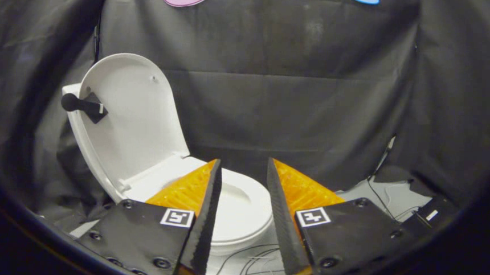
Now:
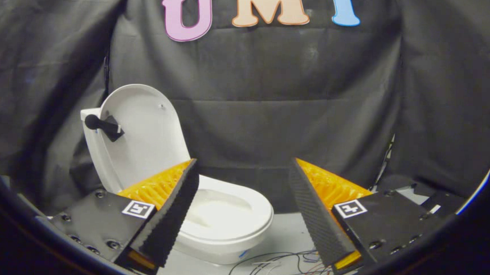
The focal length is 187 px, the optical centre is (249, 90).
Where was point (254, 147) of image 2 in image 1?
[254, 127]
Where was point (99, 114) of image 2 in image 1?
[78, 91]
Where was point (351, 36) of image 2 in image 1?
[369, 14]
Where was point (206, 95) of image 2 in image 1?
[204, 67]
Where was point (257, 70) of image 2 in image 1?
[264, 41]
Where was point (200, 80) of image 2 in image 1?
[198, 50]
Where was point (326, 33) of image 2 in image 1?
[343, 7]
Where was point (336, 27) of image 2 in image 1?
[354, 3]
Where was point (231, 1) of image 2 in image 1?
out of view
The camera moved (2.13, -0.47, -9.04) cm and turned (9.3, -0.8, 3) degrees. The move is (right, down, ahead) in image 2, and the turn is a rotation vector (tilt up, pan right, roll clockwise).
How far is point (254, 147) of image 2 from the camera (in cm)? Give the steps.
Same point in image 1: (254, 127)
Lens distortion: too large to triangulate
Estimated depth ≈ 84.2 cm
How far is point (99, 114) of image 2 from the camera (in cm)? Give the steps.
Same point in image 1: (78, 91)
Lens distortion: too large to triangulate
Estimated depth ≈ 39.7 cm
